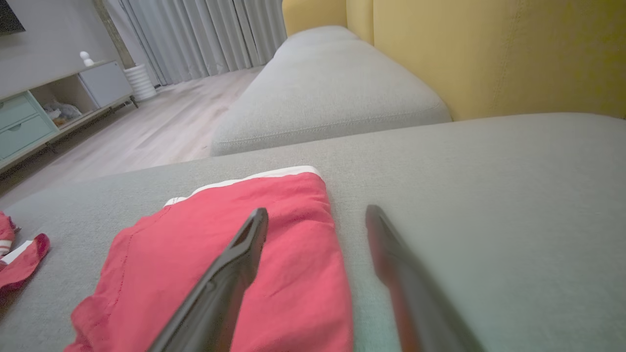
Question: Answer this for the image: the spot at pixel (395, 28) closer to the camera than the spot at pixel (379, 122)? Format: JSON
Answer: {"value": false}

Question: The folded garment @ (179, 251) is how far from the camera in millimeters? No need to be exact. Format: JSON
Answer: {"value_mm": 166}

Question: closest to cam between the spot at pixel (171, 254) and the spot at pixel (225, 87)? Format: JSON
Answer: {"value": "spot at pixel (171, 254)"}

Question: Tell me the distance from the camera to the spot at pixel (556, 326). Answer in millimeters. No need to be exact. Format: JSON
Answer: {"value_mm": 126}

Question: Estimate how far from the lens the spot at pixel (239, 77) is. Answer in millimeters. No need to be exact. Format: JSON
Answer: {"value_mm": 2846}

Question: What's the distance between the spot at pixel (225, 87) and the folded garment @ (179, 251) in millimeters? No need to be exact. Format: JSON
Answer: {"value_mm": 2784}

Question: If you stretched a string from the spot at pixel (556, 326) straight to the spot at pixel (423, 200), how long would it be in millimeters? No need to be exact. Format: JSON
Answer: {"value_mm": 117}

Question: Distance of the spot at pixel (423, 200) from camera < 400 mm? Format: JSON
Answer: {"value": true}

